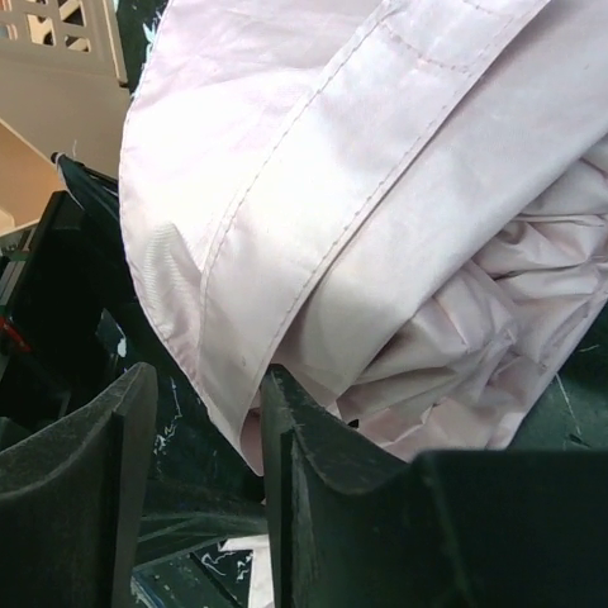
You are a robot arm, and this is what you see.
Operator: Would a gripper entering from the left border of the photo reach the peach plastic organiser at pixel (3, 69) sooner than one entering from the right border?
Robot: yes
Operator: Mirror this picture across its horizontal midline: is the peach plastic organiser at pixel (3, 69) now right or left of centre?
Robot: left
